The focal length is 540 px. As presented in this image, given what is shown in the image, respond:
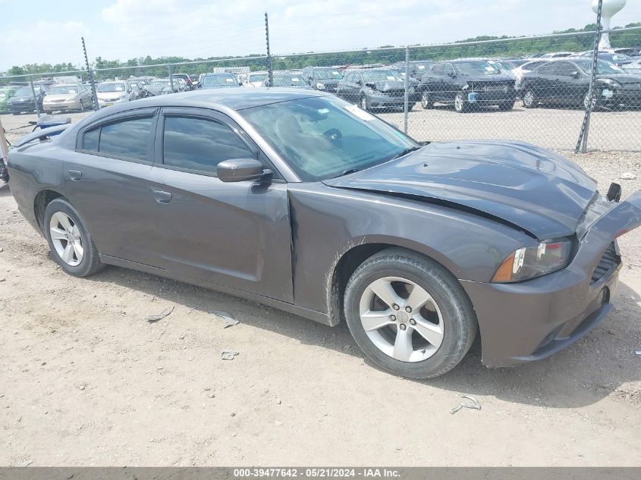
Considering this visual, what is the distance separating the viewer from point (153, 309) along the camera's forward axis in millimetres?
4312

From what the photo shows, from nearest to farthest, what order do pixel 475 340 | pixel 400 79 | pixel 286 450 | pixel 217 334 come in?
pixel 286 450 < pixel 475 340 < pixel 217 334 < pixel 400 79

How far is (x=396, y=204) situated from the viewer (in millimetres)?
2982

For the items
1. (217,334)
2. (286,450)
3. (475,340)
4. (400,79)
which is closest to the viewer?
(286,450)

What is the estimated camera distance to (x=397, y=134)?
441cm

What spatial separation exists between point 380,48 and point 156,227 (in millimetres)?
7341

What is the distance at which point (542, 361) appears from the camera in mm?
3264

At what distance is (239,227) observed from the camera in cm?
354

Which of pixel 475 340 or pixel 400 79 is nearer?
pixel 475 340

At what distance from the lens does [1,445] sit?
9.29ft

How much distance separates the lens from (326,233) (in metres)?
3.21

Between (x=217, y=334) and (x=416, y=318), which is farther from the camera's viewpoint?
(x=217, y=334)

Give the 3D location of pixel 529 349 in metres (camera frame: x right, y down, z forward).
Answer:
(1.08, 0.57, 2.80)

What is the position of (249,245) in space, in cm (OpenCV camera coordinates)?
(-46, 3, 352)

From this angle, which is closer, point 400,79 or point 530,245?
point 530,245

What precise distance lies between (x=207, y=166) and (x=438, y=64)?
14.6m

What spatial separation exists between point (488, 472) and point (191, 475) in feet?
4.50

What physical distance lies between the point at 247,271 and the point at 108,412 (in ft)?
3.88

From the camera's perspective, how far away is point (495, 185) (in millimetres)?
3105

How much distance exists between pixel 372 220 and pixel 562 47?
18.5 meters

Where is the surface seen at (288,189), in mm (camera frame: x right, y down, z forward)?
(-197, -310, 3330)

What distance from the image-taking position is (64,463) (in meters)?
2.67

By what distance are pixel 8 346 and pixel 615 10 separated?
166 feet
